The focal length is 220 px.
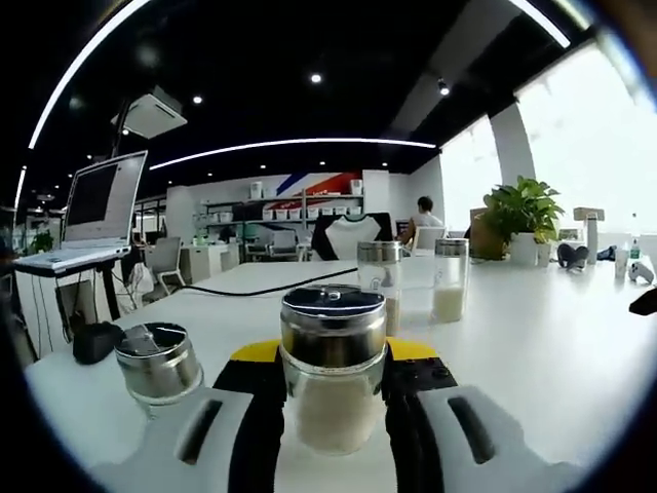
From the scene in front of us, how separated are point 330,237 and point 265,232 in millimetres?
4078

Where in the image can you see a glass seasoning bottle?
(334, 371)

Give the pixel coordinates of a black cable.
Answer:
(257, 293)

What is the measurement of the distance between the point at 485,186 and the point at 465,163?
655mm

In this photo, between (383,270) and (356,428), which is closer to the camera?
(356,428)

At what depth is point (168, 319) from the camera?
0.27 meters

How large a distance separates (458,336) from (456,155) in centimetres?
408.2

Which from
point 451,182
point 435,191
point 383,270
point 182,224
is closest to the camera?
point 383,270

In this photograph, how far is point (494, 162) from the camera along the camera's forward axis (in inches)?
90.88

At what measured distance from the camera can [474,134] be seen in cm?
261.3

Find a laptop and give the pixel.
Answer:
[98, 211]

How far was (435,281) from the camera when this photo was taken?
0.30 meters

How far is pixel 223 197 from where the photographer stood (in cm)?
486.4

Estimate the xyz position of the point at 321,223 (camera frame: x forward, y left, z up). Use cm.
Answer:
(128.2, 8.4, 13.0)

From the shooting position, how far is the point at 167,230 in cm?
452.7

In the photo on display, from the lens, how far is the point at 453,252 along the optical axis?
27.0 cm

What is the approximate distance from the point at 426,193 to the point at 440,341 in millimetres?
4929

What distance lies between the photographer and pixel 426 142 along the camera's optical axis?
3.86m

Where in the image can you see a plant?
(524, 216)

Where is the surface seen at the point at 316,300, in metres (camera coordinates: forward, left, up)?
(0.084, 0.008, -0.022)
